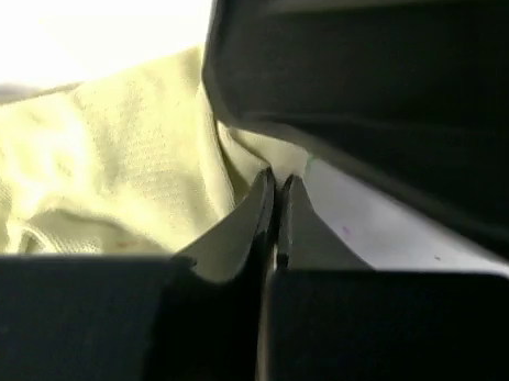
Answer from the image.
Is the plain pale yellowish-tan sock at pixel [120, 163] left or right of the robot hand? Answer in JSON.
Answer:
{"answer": "left"}
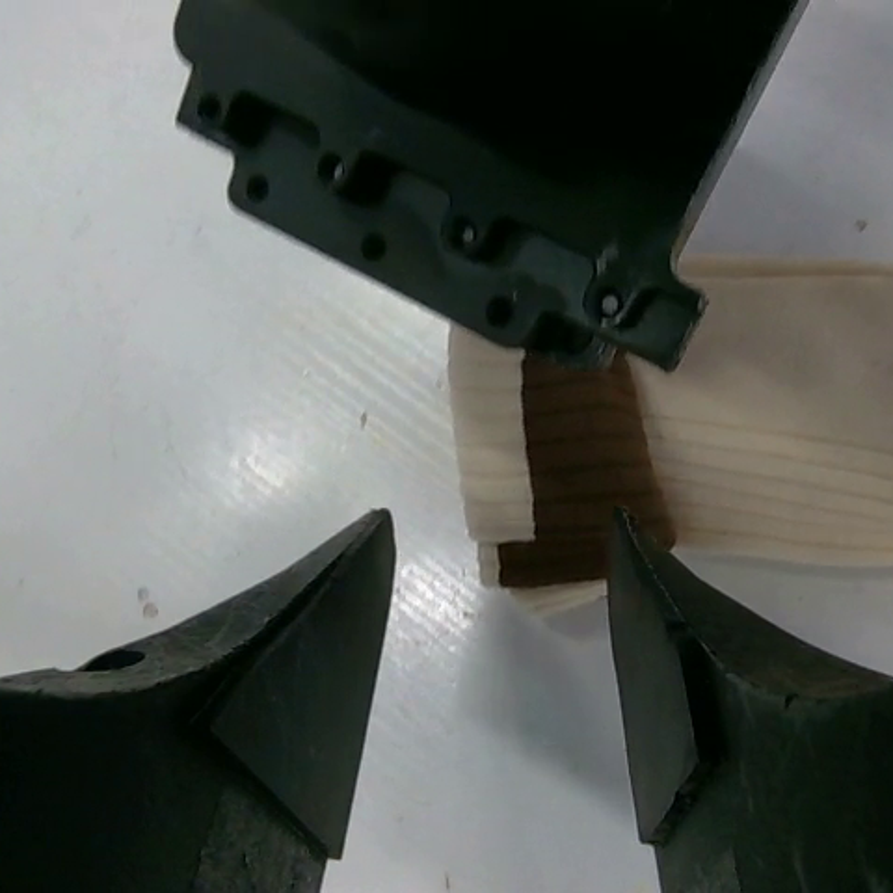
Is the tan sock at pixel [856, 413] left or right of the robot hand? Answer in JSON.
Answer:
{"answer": "right"}
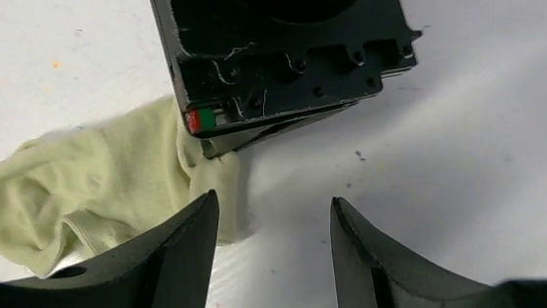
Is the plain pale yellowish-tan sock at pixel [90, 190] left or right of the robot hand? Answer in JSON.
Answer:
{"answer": "left"}
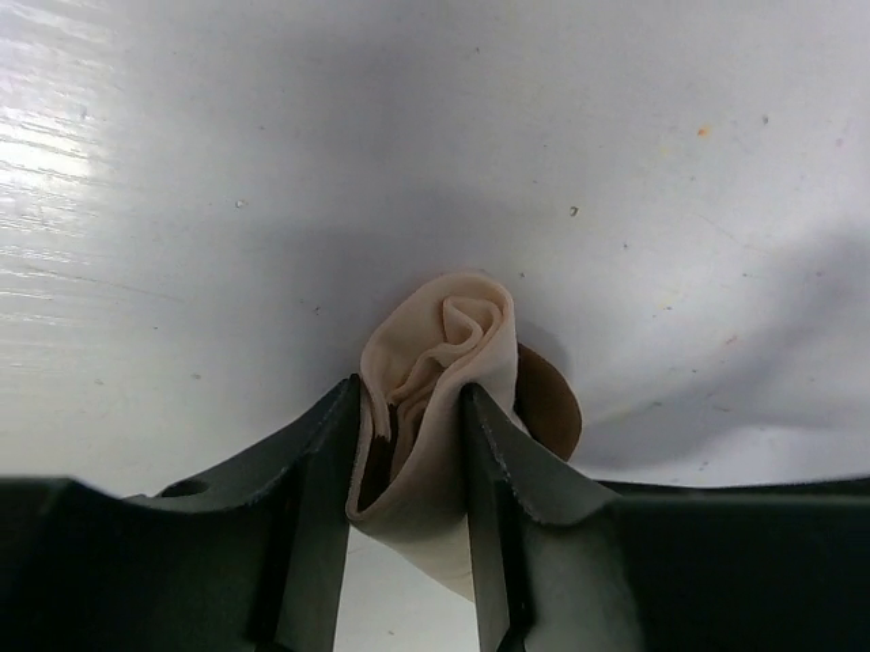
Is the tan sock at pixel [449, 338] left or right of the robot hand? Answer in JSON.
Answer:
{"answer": "right"}
